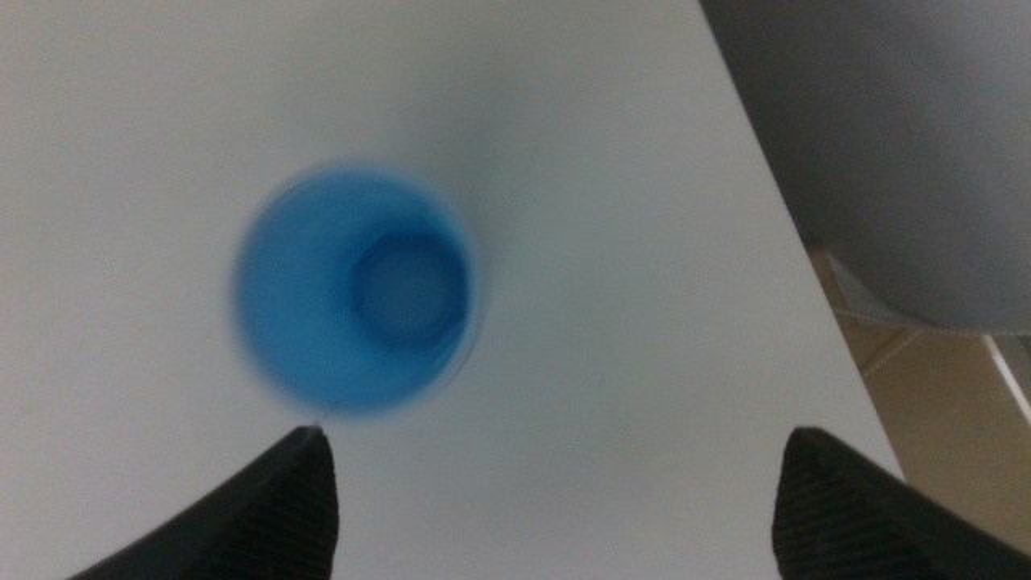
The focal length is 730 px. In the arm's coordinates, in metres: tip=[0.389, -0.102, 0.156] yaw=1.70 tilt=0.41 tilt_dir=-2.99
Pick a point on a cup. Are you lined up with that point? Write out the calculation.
Cup: pixel (358, 290)
Where the gripper would land: (536, 407)
Offset right in the picture: about -0.065 m
Offset up in the picture: about 0.043 m
Picture right, in the arm's axes = (cos(yaw), sin(yaw)) = (cos(1.70), sin(1.70)) = (-0.129, 0.992)
Picture up, in the arm's axes = (-sin(yaw), cos(yaw)) = (-0.992, -0.129)
Move = offset right * picture right + offset up * picture up = -0.065 * (-0.129, 0.992) + 0.043 * (-0.992, -0.129) = (-0.034, -0.070) m
Target = tip + move = (0.389, -0.102) + (-0.034, -0.070) = (0.355, -0.172) m
Distance to move = sqrt((-0.034)^2 + (-0.070)^2) = 0.078 m
Lined up (within 0.02 m)? 0.078 >= 0.02, so no
